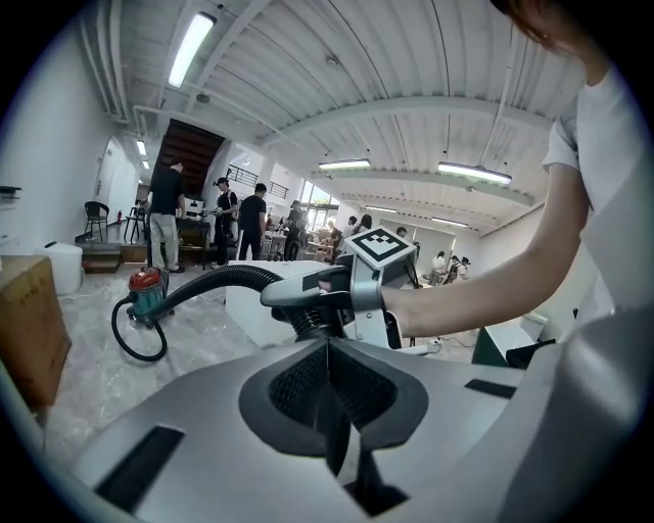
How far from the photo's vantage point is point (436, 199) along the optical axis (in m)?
3.656

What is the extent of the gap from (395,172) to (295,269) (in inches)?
122.03

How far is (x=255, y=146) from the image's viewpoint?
2745 mm

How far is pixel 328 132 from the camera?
7.503 ft

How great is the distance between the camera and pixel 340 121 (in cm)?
172.2

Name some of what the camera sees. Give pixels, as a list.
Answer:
- hose (211, 283)
- vacuum cleaner (146, 289)

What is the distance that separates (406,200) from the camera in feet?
14.609

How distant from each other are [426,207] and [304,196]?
4098 mm

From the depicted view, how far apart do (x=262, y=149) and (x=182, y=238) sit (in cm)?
251.8

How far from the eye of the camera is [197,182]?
323.4cm

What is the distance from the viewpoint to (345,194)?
5049 mm

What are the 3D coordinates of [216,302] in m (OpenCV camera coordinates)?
(-1.279, 0.457, 1.556)

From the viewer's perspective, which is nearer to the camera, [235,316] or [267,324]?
[267,324]

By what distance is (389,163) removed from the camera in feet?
9.305

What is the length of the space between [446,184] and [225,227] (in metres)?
4.388

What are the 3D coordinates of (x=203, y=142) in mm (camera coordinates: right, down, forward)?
(-2654, -2637, 2313)

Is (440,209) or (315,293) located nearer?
(315,293)
